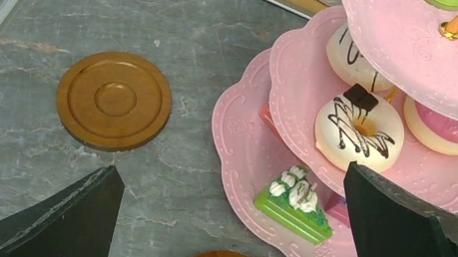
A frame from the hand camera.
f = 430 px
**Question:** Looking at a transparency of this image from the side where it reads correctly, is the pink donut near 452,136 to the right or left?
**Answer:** right

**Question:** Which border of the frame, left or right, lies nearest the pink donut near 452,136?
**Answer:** right

